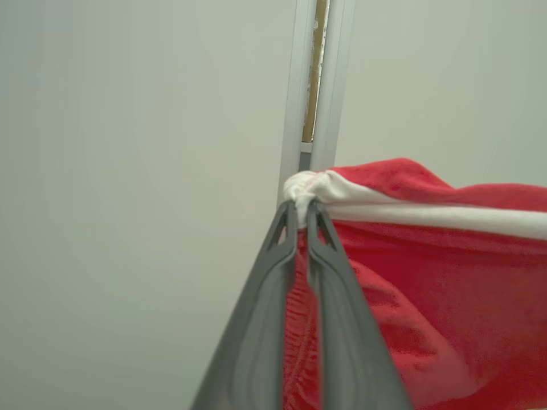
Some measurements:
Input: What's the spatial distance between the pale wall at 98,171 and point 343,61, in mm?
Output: Approximately 360 mm.
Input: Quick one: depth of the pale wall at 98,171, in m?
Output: Approximately 0.382 m.
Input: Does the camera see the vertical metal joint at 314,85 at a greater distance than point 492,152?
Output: No.
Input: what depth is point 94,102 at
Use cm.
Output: Approximately 34.7 cm.
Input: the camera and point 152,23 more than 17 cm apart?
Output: Yes.
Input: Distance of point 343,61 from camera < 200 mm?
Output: No.
